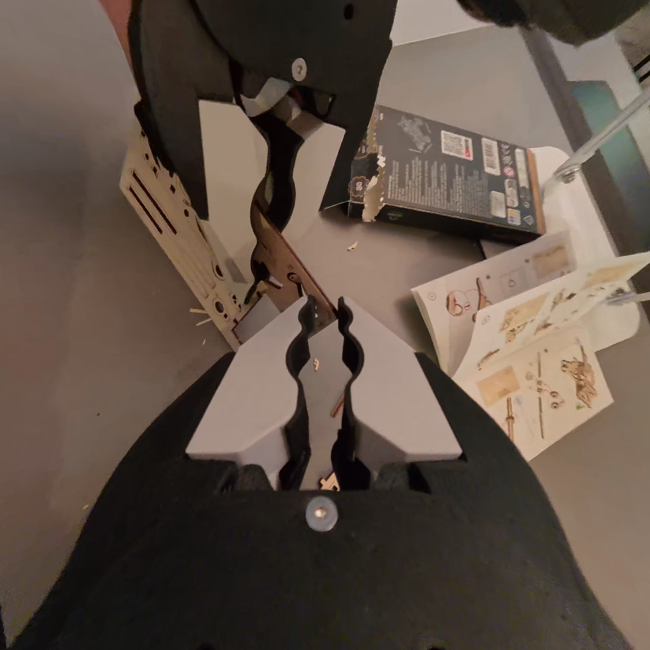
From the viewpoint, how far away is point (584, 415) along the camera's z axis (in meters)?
0.26

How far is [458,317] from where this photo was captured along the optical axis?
8.72 inches

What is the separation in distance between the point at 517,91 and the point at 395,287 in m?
0.31

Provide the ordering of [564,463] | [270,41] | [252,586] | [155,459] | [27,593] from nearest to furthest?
1. [252,586]
2. [155,459]
3. [270,41]
4. [27,593]
5. [564,463]

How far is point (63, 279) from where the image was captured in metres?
0.18

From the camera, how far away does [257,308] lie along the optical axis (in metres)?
0.20

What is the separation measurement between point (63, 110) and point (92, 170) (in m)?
0.05

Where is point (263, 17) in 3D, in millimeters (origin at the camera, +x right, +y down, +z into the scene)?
(-18, -89, 79)

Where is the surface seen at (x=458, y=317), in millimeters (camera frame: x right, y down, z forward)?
(109, -6, 221)

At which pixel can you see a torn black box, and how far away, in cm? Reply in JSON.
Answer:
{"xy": [450, 182], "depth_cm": 23.5}

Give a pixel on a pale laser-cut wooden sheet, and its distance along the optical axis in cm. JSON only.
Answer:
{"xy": [169, 225], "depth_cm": 16.7}

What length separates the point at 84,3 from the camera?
0.22m

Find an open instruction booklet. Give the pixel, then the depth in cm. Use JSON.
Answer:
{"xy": [527, 351], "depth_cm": 24.9}

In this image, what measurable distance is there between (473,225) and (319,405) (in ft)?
0.67

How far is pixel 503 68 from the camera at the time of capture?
1.064 feet

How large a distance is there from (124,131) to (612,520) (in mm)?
521

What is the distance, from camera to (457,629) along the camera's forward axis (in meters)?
0.04

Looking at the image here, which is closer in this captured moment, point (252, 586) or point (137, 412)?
point (252, 586)

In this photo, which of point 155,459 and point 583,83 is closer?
point 155,459

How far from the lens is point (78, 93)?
0.20 metres
